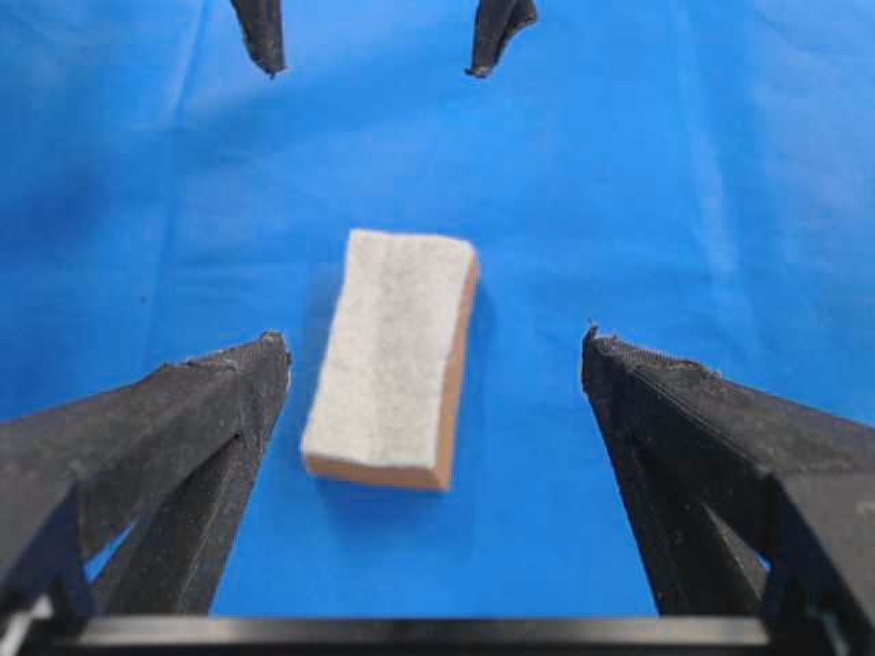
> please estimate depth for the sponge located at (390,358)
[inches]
13.7
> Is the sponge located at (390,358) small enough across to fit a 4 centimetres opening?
No
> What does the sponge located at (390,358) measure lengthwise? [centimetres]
10.6
